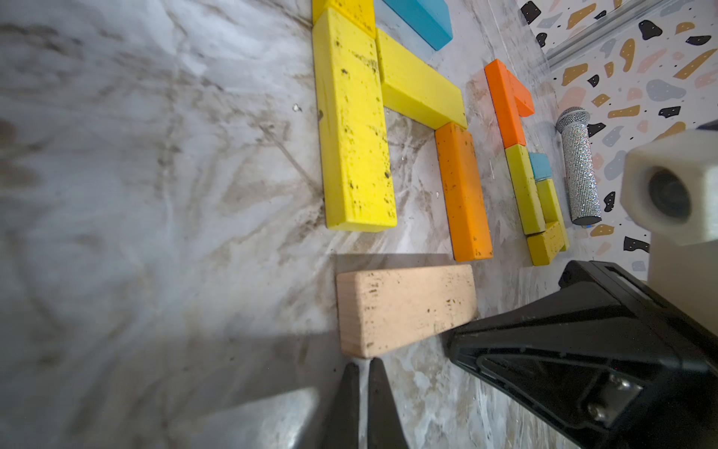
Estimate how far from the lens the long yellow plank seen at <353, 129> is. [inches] 4.1 in.
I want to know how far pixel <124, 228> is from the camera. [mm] 64 mm.
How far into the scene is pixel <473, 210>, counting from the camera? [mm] 165 mm.
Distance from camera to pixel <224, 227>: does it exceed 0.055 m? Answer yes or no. Yes.
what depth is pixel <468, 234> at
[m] 0.159 m.
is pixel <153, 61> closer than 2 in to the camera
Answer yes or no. No.
